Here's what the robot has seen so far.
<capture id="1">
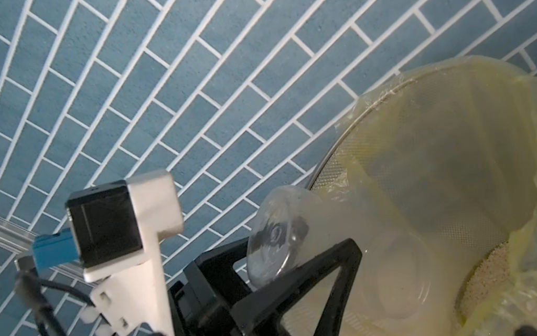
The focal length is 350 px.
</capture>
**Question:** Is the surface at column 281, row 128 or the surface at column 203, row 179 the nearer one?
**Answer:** surface at column 281, row 128

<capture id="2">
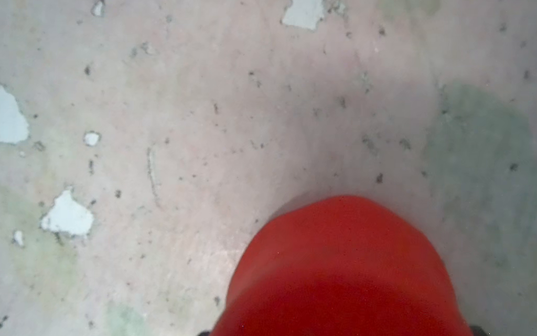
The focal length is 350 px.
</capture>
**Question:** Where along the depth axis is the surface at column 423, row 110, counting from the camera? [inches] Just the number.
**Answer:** 3.6

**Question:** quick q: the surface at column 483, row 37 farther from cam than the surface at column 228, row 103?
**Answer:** no

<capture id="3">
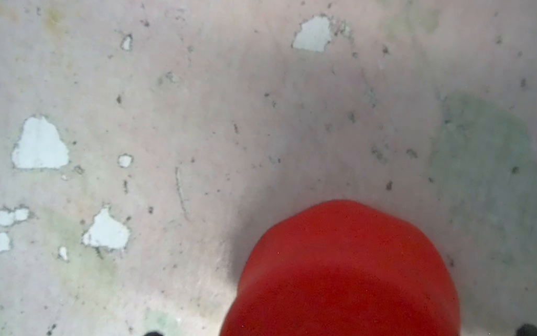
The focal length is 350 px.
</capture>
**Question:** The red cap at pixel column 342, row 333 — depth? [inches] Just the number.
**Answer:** 3.1

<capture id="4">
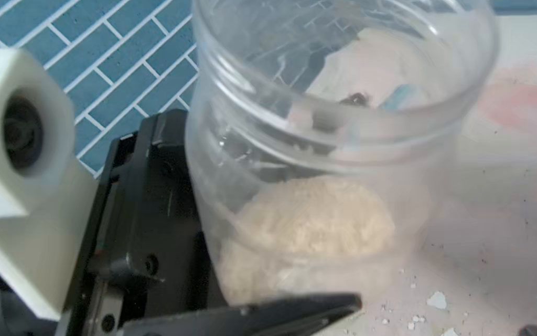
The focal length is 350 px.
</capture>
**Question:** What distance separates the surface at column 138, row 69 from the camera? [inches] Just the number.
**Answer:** 26.5

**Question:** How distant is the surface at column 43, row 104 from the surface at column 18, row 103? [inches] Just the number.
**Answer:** 0.3

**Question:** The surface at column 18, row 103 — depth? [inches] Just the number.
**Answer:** 3.9

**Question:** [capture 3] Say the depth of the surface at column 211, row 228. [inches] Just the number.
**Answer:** 4.9

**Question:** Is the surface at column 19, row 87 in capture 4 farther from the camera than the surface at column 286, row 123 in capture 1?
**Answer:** no

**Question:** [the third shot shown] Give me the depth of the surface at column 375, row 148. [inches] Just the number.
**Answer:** 4.1

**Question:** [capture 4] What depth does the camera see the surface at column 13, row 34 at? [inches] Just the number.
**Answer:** 23.0

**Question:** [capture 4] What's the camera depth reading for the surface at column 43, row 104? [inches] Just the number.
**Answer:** 4.2

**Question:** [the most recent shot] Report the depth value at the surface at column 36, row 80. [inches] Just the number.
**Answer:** 4.0

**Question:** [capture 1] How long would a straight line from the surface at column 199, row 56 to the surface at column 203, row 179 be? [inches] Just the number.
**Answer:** 8.5

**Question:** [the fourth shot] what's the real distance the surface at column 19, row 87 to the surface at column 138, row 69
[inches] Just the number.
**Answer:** 24.3

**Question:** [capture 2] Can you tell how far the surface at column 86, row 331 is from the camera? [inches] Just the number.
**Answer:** 5.2

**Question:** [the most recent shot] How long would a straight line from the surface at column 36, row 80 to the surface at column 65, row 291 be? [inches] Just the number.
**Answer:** 2.4

